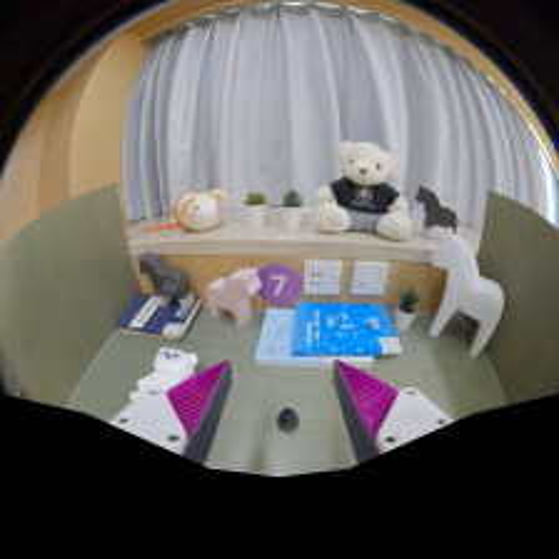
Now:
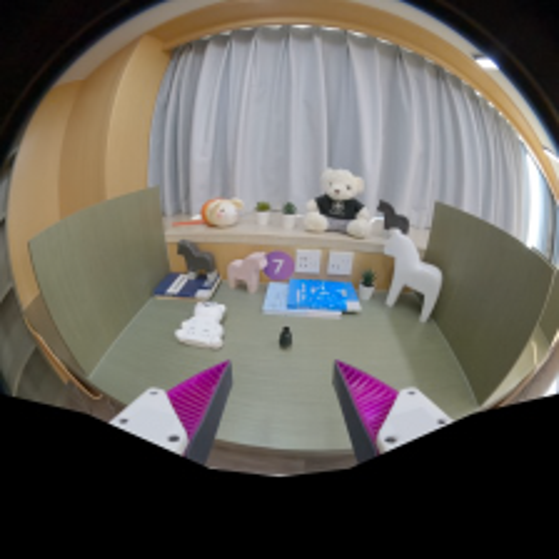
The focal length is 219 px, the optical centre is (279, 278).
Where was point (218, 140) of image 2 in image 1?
[200, 123]
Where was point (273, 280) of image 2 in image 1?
[272, 306]
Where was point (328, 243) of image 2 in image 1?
[351, 250]
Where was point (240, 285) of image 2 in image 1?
[226, 314]
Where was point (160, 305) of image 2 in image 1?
[125, 343]
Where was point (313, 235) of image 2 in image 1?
[328, 239]
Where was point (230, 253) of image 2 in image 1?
[210, 269]
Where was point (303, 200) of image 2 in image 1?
[311, 189]
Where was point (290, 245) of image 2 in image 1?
[295, 255]
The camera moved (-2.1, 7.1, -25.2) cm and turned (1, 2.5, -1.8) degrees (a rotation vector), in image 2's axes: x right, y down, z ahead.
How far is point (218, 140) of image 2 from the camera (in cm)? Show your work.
In image 1: (200, 123)
Lens distortion: too large to triangulate
Estimated depth ≈ 94.8 cm
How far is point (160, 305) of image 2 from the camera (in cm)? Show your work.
In image 1: (125, 343)
Lens distortion: too large to triangulate
Estimated depth ≈ 68.1 cm
